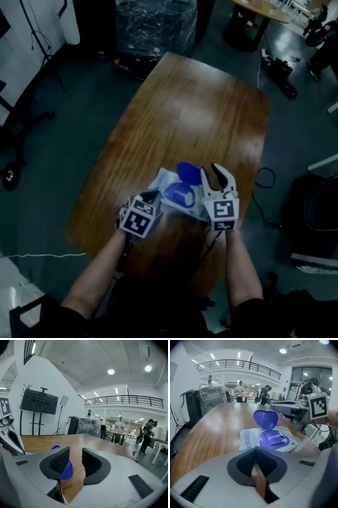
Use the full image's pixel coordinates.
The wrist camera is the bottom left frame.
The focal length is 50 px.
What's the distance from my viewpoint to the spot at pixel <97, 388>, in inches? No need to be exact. 195
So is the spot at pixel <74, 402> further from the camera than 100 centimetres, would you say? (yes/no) Yes
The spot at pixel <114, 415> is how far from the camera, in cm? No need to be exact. 521
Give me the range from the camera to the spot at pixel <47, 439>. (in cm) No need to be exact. 28
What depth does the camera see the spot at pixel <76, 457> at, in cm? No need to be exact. 20
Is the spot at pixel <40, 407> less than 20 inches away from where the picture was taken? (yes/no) No
